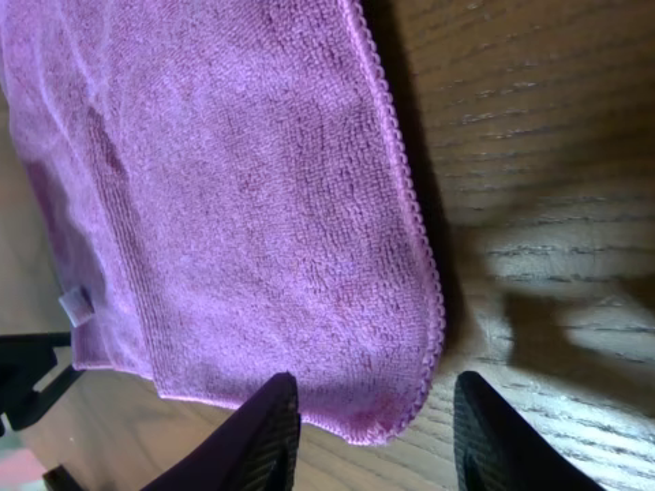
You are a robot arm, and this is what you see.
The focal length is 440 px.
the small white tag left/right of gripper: left
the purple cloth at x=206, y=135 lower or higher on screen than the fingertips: higher
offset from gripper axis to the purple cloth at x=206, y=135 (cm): left 5.6, up 4.2
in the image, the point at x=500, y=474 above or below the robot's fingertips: below
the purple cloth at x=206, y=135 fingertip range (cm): 10.6
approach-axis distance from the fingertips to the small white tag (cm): 16.5
